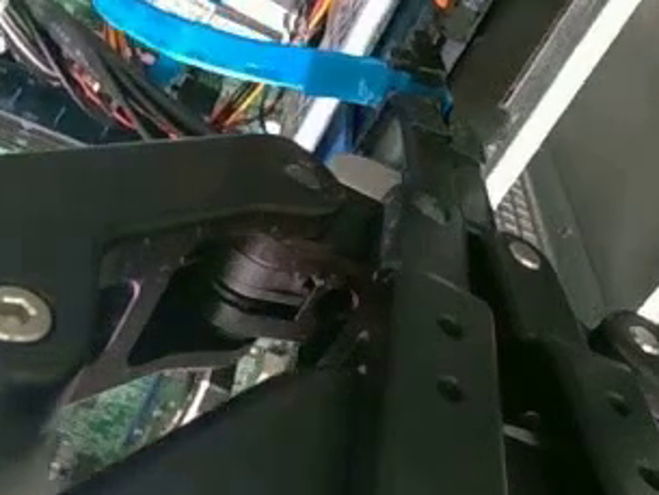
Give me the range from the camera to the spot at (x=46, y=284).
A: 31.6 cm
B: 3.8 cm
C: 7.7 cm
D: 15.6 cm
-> C
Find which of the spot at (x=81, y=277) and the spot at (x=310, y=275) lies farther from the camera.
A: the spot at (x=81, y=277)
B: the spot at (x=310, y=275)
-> B
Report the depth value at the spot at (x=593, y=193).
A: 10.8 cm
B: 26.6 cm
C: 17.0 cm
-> B
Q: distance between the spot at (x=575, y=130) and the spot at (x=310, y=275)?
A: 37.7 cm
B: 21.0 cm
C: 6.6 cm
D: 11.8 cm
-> B
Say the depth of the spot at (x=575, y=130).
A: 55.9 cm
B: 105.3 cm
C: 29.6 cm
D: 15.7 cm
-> C
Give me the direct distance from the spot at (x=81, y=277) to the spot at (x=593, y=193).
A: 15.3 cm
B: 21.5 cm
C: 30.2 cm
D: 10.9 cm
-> B
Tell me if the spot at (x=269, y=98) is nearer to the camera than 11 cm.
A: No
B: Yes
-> A
